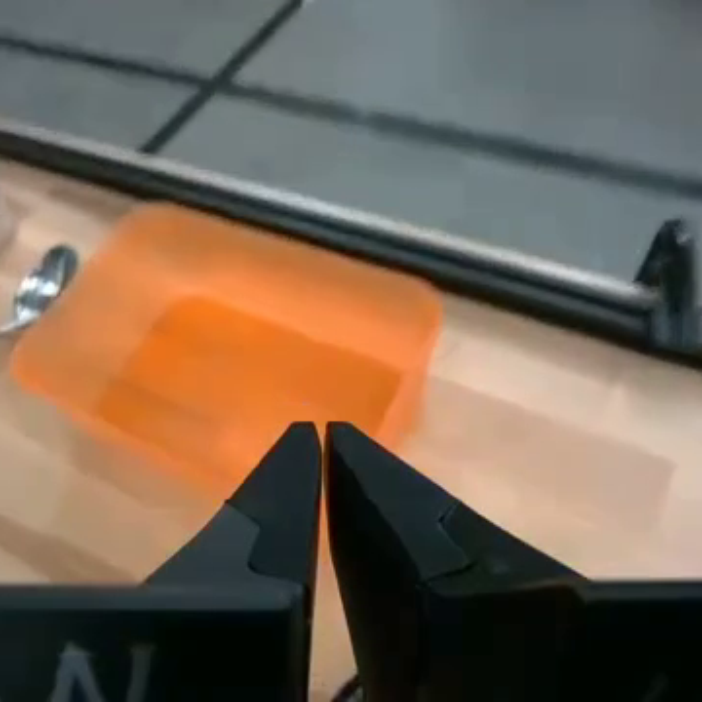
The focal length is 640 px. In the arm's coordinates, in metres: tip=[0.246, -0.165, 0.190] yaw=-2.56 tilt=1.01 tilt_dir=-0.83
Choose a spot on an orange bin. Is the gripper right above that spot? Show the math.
Orange bin: at (238, 361)
Where the gripper would land: (406, 657)
Error right in the picture ≈ -0.076 m
Error up in the picture ≈ 0.156 m
Picture right, in the arm's axes = (cos(yaw), sin(yaw)) = (cos(-2.56), sin(-2.56)) = (-0.836, -0.549)
Picture up, in the arm's axes = (-sin(yaw), cos(yaw)) = (0.549, -0.836)
Move = error right * picture right + error up * picture up = -0.076 * (-0.836, -0.549) + 0.156 * (0.549, -0.836) = (0.149, -0.089) m
Target = tip + move = (0.246, -0.165) + (0.149, -0.089) = (0.395, -0.254) m
Distance to move = sqrt(0.149^2 + (-0.089)^2) = 0.174 m
Lined up (within 0.02 m)? 0.174 >= 0.02, so no
